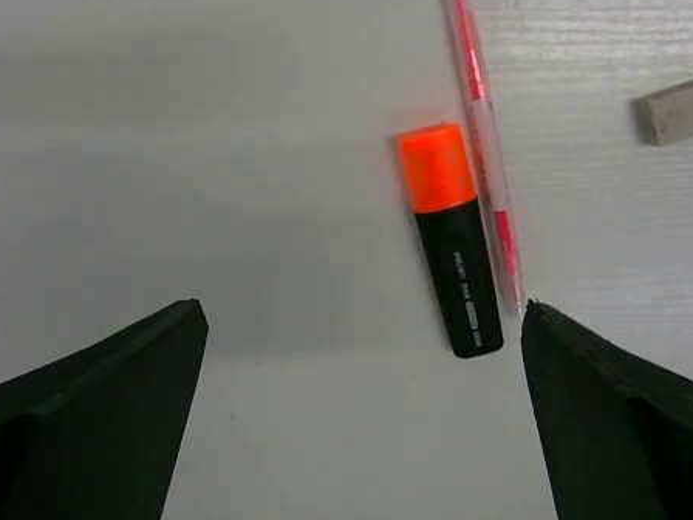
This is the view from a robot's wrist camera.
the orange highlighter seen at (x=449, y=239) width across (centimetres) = 3
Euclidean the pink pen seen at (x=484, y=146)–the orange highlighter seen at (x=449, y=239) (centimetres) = 4
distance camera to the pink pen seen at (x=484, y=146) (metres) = 0.25
